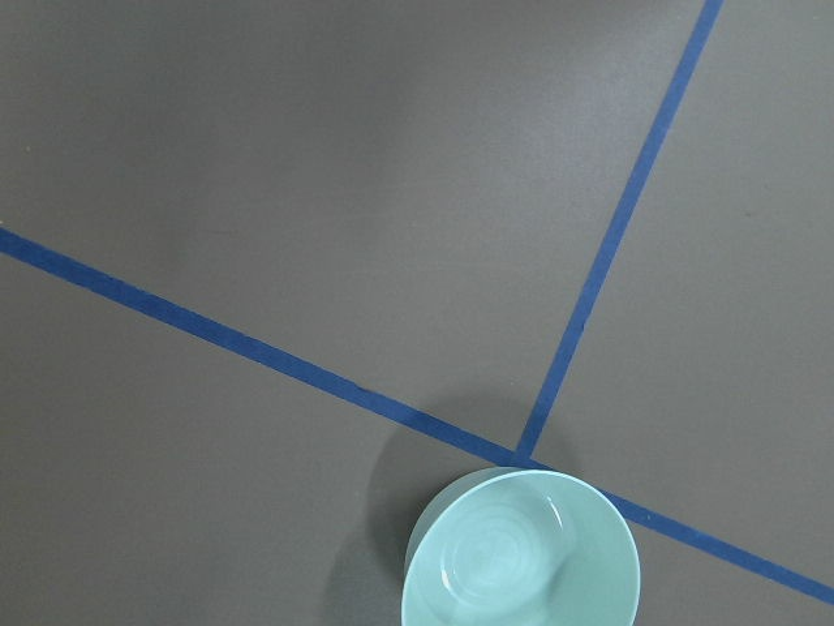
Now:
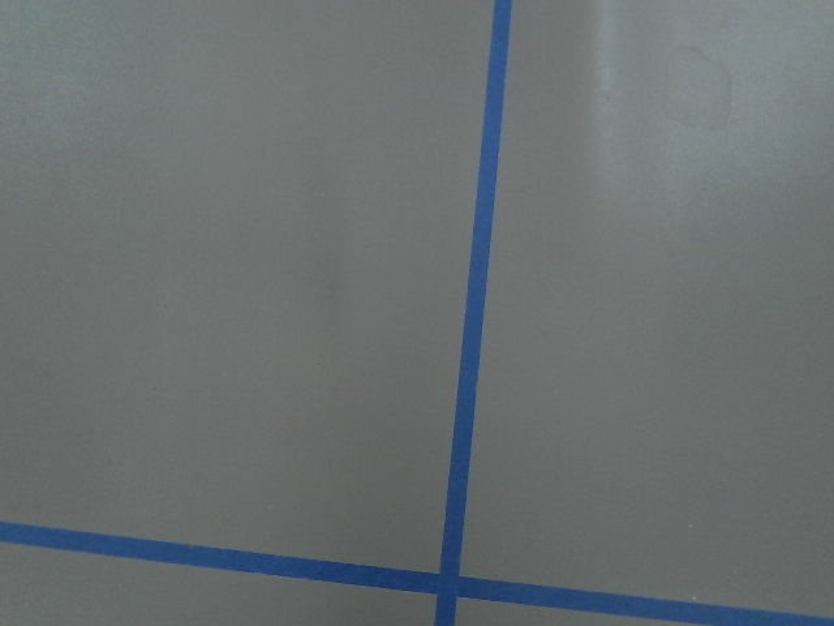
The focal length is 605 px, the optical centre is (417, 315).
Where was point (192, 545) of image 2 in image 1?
out of view
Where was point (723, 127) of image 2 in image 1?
out of view
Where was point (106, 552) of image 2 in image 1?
out of view
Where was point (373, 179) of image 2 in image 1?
out of view
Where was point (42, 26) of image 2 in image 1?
out of view
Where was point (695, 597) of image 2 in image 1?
[5, 224]
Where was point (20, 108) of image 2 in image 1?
out of view
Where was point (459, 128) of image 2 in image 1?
out of view
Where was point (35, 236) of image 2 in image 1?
out of view
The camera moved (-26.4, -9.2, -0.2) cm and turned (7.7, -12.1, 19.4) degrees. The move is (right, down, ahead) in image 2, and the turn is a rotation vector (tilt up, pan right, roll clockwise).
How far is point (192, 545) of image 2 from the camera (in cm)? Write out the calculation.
Same point in image 1: out of view, so can't triangulate
Estimated depth: about 31.3 cm
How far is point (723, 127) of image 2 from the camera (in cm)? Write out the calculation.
Same point in image 1: out of view, so can't triangulate
Estimated depth: about 33.8 cm
